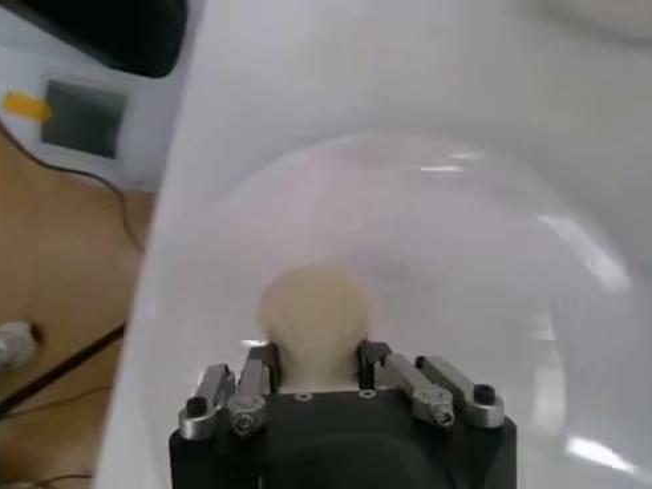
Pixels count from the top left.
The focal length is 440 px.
Does the camera see the point at 413,452 at a greater distance than the point at 454,293?
=> No.
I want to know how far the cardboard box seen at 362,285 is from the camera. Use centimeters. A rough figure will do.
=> Not in frame.
Give a pixel on a plate, and its distance along the optical axis in centimeters.
=> 466,238, 29 cm
How far from the camera would you say the held baozi is (centimeters)? A rough figure will do.
=> 24 cm.
How far off is the point at 368,234 from whoever took this picture (centimeters)? A rough figure will do.
=> 29 cm.
